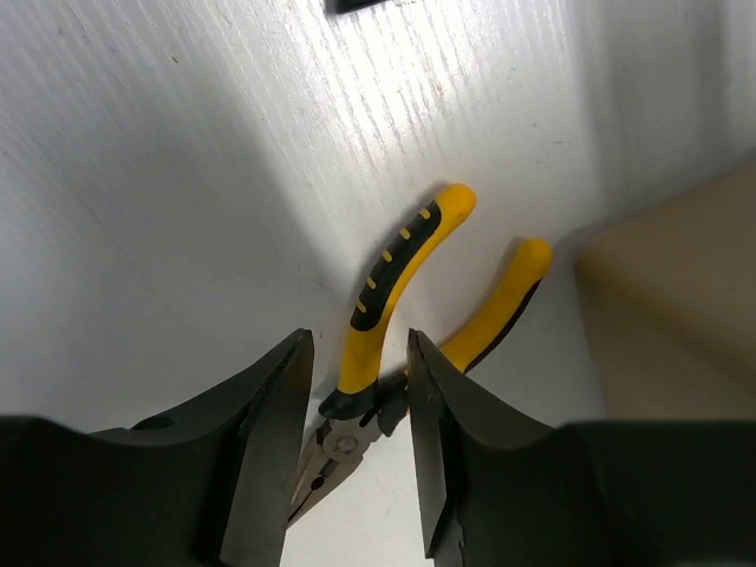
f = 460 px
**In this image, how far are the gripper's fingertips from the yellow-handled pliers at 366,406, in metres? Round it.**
approx 0.04 metres

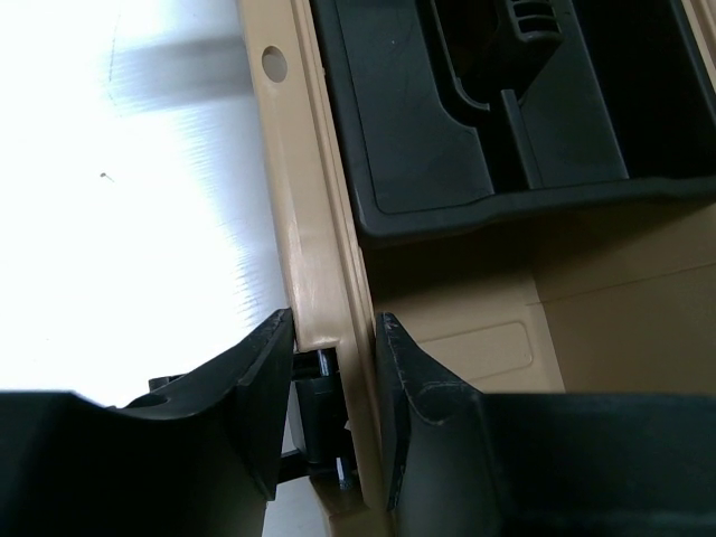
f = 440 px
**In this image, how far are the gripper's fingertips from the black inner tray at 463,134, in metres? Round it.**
approx 0.11 metres

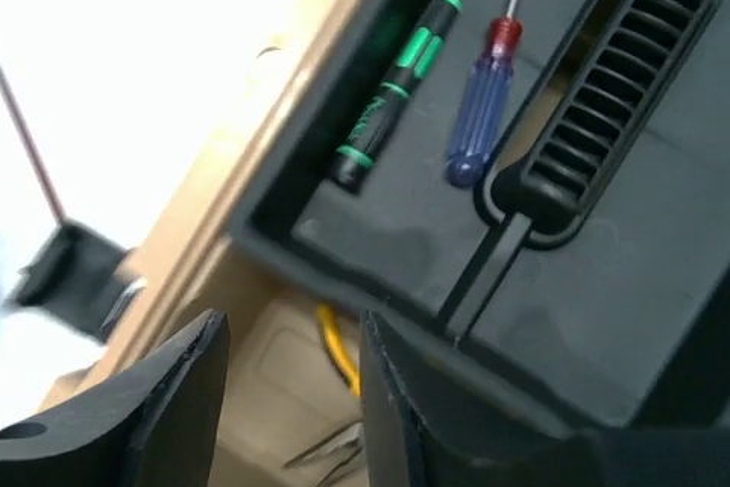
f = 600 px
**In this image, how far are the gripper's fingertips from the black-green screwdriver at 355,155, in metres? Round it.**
approx 0.13 metres

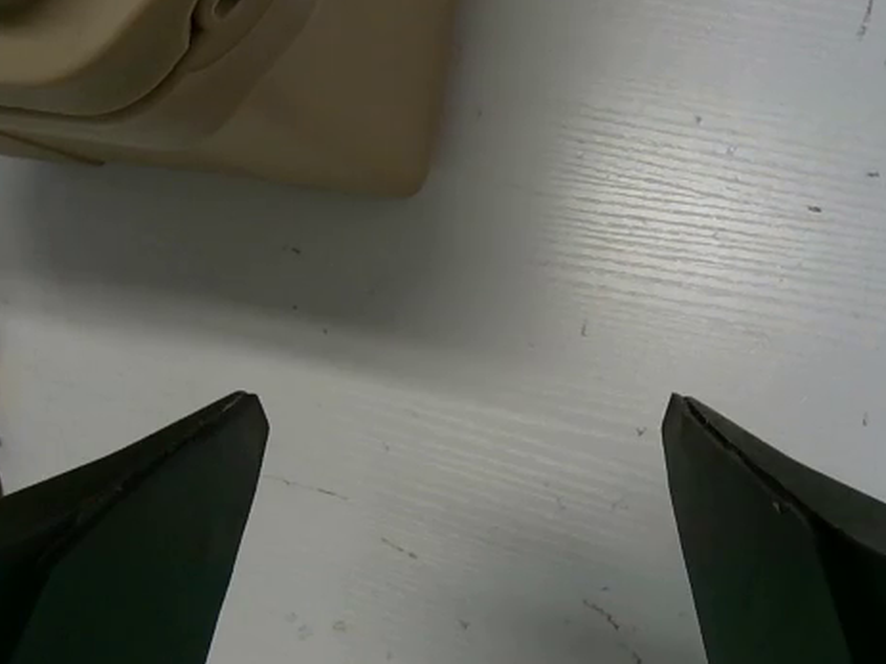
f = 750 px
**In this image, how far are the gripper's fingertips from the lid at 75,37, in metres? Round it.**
approx 0.09 metres

